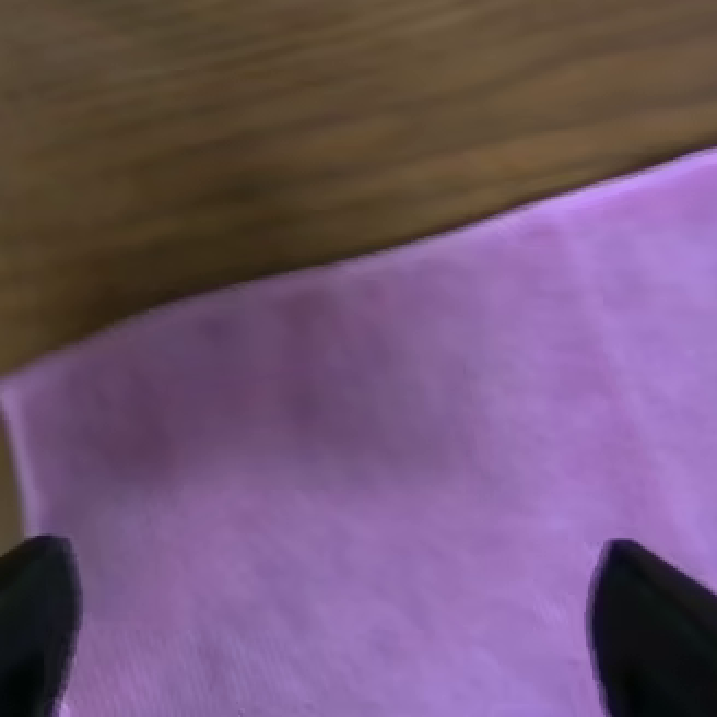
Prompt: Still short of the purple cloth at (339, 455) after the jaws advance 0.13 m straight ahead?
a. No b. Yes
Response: a

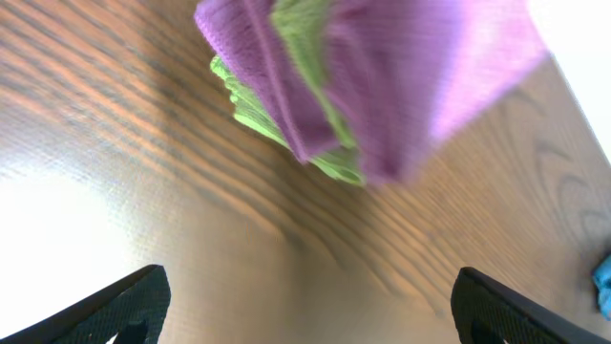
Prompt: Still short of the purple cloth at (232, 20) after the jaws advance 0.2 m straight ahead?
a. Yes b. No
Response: b

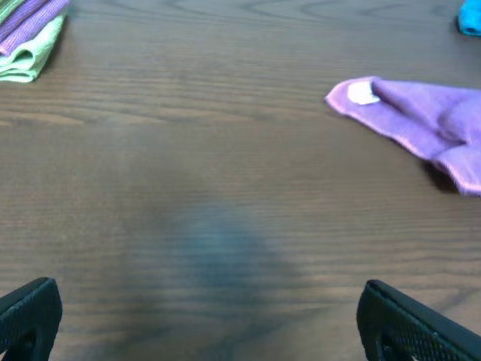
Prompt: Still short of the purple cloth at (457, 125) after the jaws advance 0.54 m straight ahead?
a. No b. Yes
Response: a

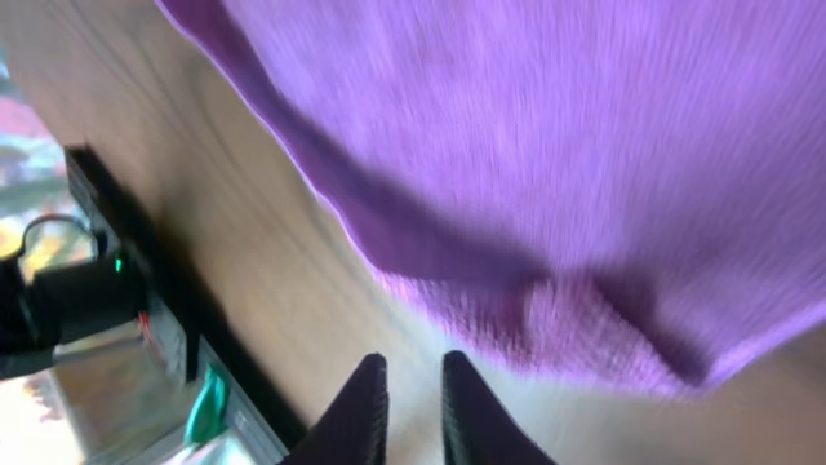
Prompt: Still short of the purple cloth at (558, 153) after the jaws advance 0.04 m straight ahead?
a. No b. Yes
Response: b

